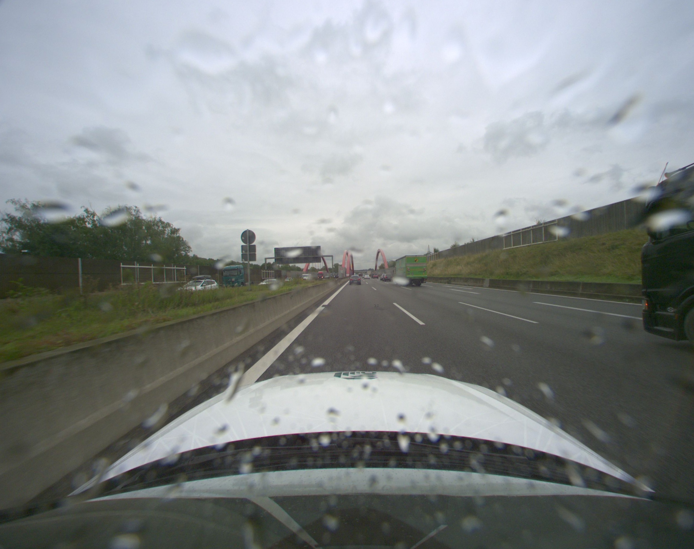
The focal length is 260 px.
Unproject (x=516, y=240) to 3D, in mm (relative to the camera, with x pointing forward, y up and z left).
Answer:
(36641, 4542, -23228)

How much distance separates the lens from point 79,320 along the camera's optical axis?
163 inches

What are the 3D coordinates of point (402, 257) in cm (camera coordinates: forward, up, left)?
(3375, 201, -658)

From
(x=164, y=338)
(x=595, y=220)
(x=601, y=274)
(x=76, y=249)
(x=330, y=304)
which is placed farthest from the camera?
(x=76, y=249)

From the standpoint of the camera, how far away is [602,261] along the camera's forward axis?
19.4 metres

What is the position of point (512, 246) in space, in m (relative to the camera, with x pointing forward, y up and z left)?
(37.65, 3.77, -23.21)

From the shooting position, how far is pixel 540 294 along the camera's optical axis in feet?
58.4

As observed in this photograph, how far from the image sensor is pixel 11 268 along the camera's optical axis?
19.0 m

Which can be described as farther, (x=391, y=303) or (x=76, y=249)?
(x=76, y=249)

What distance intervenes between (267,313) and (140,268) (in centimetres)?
3238

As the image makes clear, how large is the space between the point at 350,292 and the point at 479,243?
34.8 metres

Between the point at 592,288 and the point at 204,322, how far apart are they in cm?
2018

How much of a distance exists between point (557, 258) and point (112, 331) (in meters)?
30.9

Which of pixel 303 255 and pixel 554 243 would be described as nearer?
pixel 554 243

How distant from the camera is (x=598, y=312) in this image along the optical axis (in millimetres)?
9841

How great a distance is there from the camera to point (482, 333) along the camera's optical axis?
654 cm

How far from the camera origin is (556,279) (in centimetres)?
1871

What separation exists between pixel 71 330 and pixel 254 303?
3.08m

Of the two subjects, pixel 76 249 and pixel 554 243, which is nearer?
pixel 554 243

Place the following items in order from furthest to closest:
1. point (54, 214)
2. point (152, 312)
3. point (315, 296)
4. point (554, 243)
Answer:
1. point (54, 214)
2. point (554, 243)
3. point (315, 296)
4. point (152, 312)

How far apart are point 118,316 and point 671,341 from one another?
37.3 ft

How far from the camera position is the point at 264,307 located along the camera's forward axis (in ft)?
22.6

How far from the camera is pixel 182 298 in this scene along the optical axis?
6.23 m
